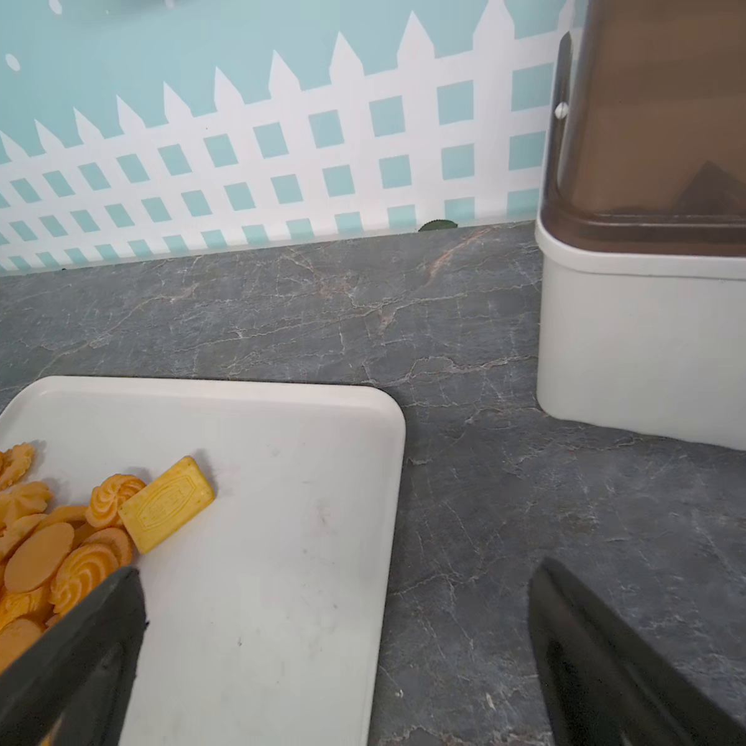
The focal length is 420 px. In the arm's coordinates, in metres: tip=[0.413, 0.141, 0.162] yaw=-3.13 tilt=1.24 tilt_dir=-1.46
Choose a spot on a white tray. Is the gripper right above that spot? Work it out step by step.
White tray: pixel (263, 584)
Going straight down, the gripper lands at: (415, 701)
Error right in the picture ≈ -0.082 m
Error up in the picture ≈ 0.054 m
Picture right, in the arm's axes = (cos(yaw), sin(yaw)) = (cos(-3.13), sin(-3.13)) = (-1.000, -0.012)
Picture up, in the arm's axes = (-sin(yaw), cos(yaw)) = (0.012, -1.000)
Move = error right × picture right + error up × picture up = -0.082 × (-1.000, -0.012) + 0.054 × (0.012, -1.000) = (0.083, -0.053) m
New position = tip + move = (0.413, 0.141) + (0.083, -0.053) = (0.496, 0.088) m
Distance to move = √(0.083² + (-0.053)²) = 0.098 m
Lined up (within 0.02 m)? 0.098 ≥ 0.02, so no
